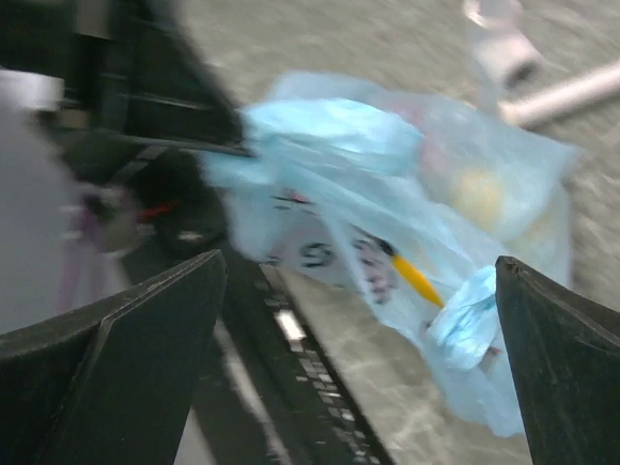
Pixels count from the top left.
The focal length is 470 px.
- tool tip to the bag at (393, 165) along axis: 8 cm
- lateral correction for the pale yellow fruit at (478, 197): right
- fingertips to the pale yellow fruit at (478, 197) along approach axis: 16 cm
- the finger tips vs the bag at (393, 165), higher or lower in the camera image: lower
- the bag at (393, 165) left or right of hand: right
